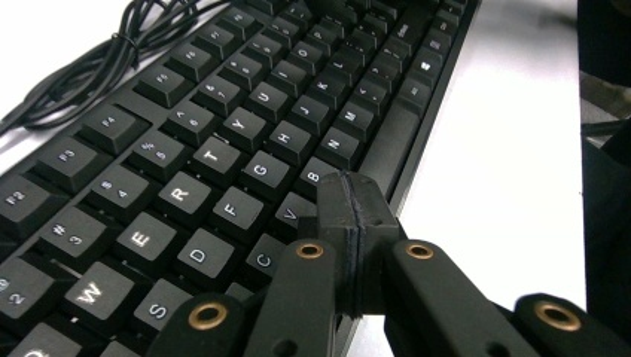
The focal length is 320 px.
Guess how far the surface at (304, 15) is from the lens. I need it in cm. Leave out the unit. 18
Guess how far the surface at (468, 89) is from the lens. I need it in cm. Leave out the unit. 20
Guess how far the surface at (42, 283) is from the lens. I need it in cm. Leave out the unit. 9
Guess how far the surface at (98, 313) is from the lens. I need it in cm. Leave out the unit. 9
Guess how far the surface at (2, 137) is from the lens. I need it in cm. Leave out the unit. 13
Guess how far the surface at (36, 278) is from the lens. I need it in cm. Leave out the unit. 9
